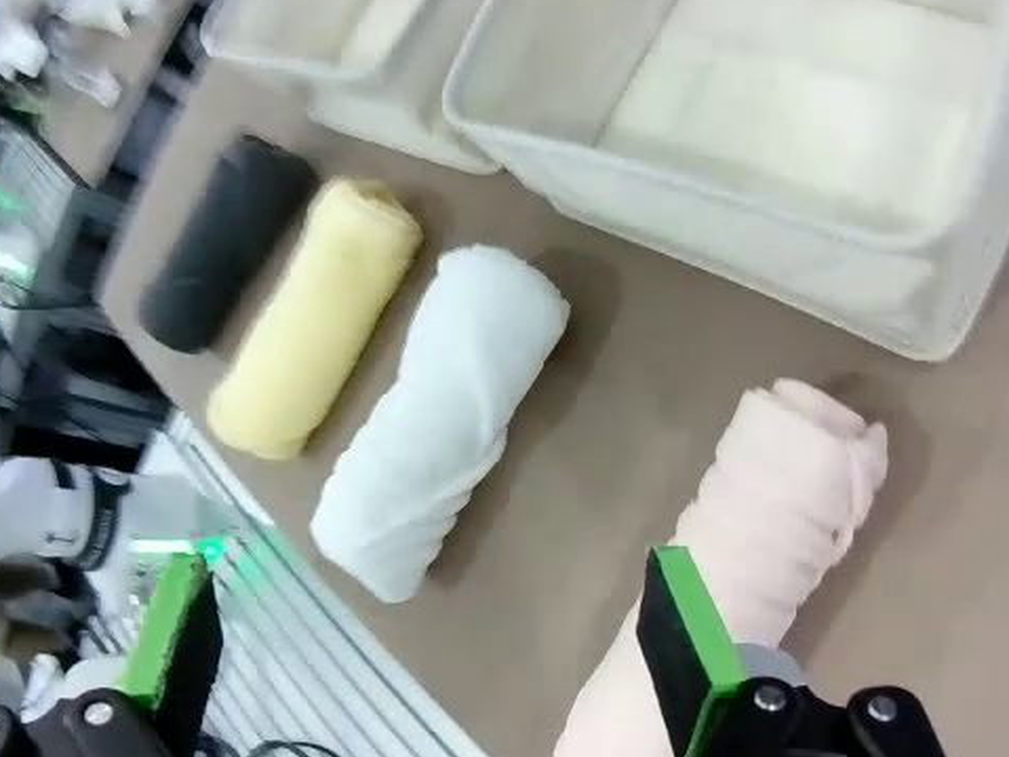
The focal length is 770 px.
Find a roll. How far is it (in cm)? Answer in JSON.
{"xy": [262, 182], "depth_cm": 62.7}
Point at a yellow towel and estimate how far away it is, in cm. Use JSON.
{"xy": [304, 344], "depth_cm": 53.6}
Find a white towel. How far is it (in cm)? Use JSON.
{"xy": [487, 327], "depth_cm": 41.5}
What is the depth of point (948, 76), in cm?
33.3
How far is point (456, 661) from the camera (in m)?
0.460
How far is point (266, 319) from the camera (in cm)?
54.7
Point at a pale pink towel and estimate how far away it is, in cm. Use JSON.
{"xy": [795, 475], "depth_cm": 29.7}
